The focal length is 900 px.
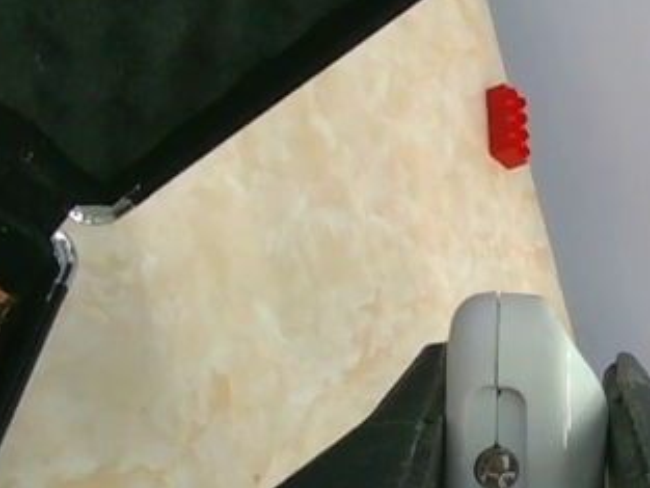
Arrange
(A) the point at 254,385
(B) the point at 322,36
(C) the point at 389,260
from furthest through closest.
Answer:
(C) the point at 389,260
(A) the point at 254,385
(B) the point at 322,36

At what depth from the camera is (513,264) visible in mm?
707

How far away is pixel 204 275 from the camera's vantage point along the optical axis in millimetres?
442

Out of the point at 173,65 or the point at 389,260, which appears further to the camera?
the point at 389,260

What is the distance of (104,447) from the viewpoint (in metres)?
0.37

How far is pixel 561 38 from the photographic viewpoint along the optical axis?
2.691ft

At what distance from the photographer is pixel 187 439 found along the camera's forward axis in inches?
16.00

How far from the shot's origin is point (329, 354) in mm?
495

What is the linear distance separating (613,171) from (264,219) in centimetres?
43.1

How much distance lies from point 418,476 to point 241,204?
386mm

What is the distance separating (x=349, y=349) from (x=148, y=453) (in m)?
0.15

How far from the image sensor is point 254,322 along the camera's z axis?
18.02 inches

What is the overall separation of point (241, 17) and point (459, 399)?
9.16 inches

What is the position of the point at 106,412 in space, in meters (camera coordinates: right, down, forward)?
(-0.083, 0.067, 0.380)

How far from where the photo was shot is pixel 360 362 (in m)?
0.52

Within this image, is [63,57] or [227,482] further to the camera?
[227,482]

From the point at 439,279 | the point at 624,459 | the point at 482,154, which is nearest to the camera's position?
the point at 624,459

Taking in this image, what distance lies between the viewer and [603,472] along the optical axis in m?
0.11

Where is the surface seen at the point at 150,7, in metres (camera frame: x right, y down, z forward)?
(-0.054, -0.077, 0.312)

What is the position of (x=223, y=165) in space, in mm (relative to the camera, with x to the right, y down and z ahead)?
(-48, -39, 470)

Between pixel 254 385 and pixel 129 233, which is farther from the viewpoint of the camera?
pixel 254 385

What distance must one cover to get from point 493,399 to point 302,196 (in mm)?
411

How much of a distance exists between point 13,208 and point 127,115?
0.158 feet
